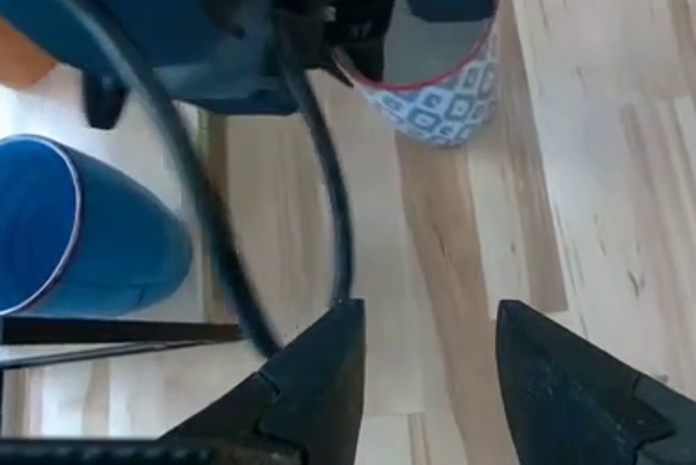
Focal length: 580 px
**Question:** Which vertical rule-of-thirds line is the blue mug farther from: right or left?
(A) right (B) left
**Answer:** A

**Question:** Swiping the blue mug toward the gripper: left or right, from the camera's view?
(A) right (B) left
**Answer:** A

